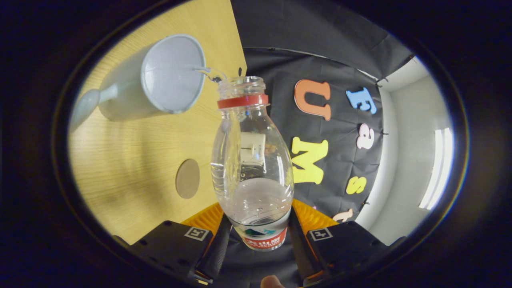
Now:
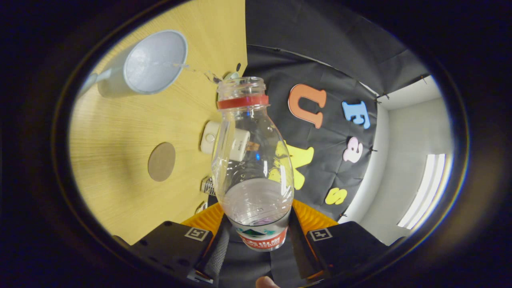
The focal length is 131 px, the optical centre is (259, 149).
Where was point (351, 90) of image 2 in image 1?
[352, 78]
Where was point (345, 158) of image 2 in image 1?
[359, 146]
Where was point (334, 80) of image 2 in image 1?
[333, 71]
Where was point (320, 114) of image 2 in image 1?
[327, 106]
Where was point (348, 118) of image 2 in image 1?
[354, 106]
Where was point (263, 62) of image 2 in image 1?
[261, 63]
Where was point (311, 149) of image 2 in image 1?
[325, 141]
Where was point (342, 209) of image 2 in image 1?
[364, 197]
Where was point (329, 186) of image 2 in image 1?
[347, 176]
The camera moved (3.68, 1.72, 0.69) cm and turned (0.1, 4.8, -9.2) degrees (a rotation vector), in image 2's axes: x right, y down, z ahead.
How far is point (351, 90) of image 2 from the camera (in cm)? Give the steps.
In image 1: (352, 78)
Lens distortion: too large to triangulate
Depth by eye ≈ 91.1 cm
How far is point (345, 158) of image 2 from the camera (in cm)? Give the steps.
In image 1: (359, 146)
Lens distortion: too large to triangulate
Depth by eye ≈ 99.4 cm
